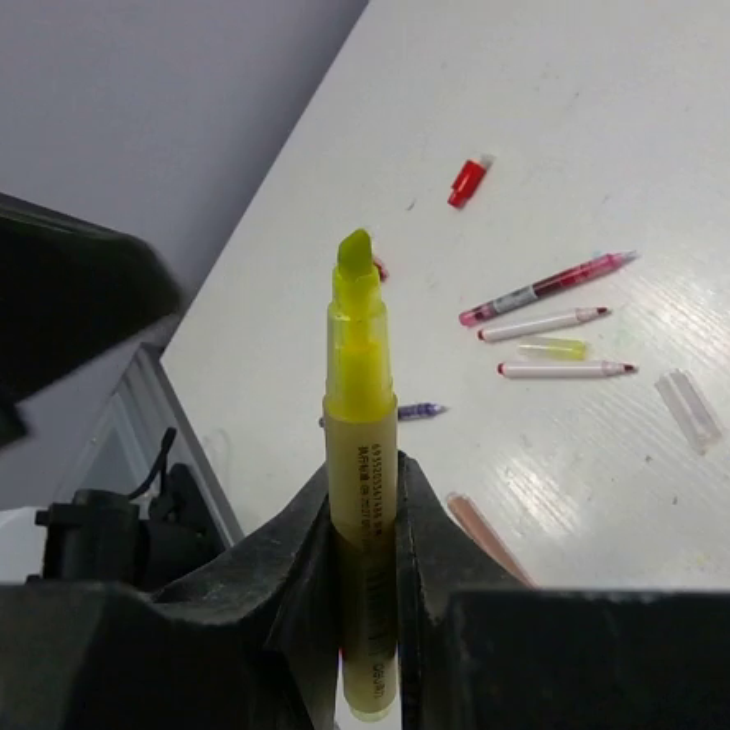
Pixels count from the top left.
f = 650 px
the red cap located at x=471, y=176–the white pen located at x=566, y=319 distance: 5.6 inches
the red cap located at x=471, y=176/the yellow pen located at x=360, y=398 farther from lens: the red cap
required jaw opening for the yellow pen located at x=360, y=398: 0.4 inches
